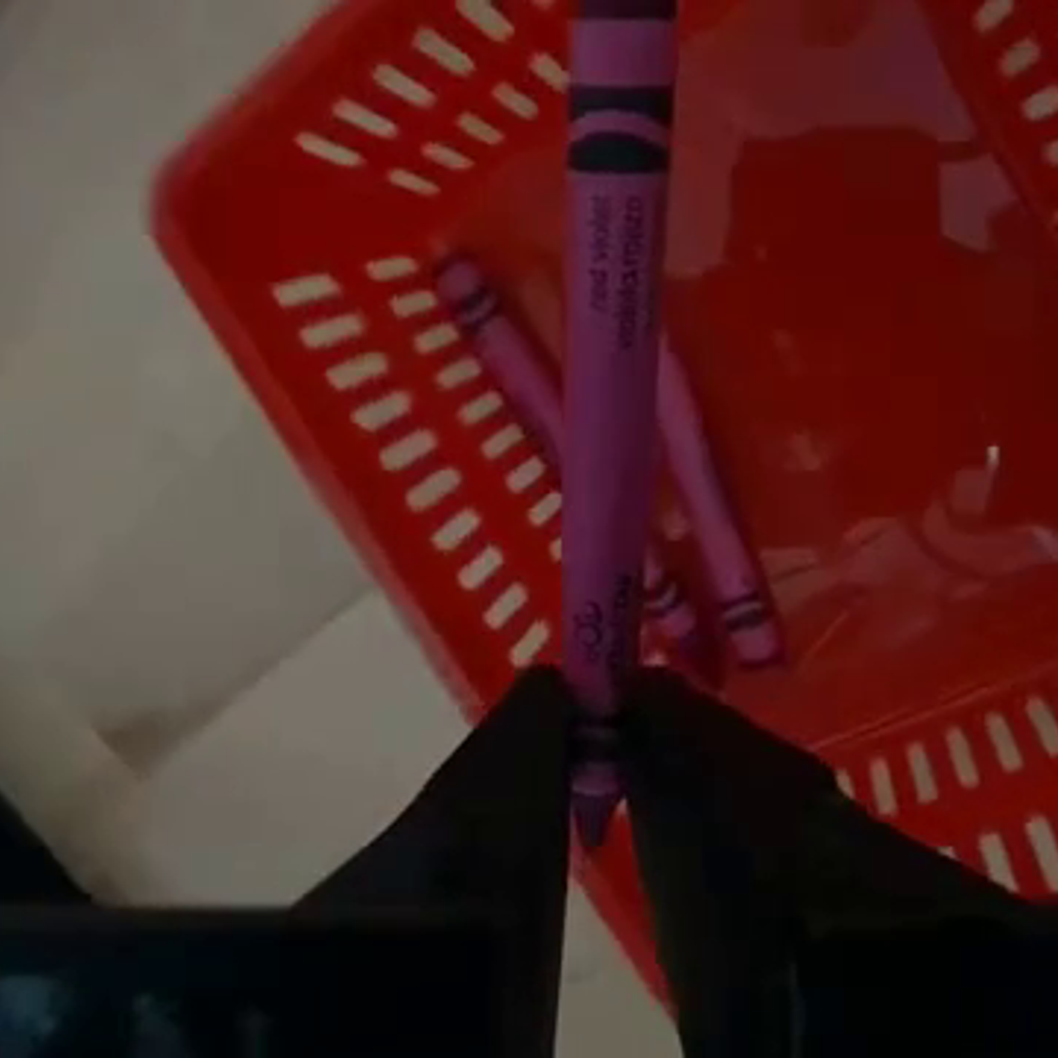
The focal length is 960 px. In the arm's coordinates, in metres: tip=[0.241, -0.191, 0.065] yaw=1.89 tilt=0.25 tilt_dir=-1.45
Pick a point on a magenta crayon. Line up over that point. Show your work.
Magenta crayon: at (739, 589)
Spot straight below the gripper: (671, 528)
Error right in the image: about 0.013 m
Error up in the image: about -0.009 m
Image right, in the arm's axes = (cos(yaw), sin(yaw)) = (cos(1.89), sin(1.89)) = (-0.314, 0.949)
Image up, in the arm's axes = (-sin(yaw), cos(yaw)) = (-0.949, -0.314)
Move = error right * image right + error up * image up = 0.013 * (-0.314, 0.949) + (-0.009) * (-0.949, -0.314) = (0.004, 0.015) m
Goal = tip + move = (0.241, -0.191) + (0.004, 0.015) = (0.245, -0.176) m
Length of the move = sqrt(0.004^2 + 0.015^2) = 0.016 m
Already lined up (within 0.02 m)? 0.016 < 0.02, so yes
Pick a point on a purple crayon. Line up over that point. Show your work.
Purple crayon: at (621, 54)
Spot straight below the gripper: (671, 528)
Error right in the image: about 0.002 m
Error up in the image: about 0.065 m
Image right, in the arm's axes = (cos(yaw), sin(yaw)) = (cos(1.89), sin(1.89)) = (-0.314, 0.949)
Image up, in the arm's axes = (-sin(yaw), cos(yaw)) = (-0.949, -0.314)
Move = error right * image right + error up * image up = 0.002 * (-0.314, 0.949) + 0.065 * (-0.949, -0.314) = (-0.062, -0.019) m
Goal = tip + move = (0.241, -0.191) + (-0.062, -0.019) = (0.179, -0.210) m
Length of the move = sqrt((-0.062)^2 + (-0.019)^2) = 0.065 m
Already lined up (within 0.02 m)? 0.065 >= 0.02, so no
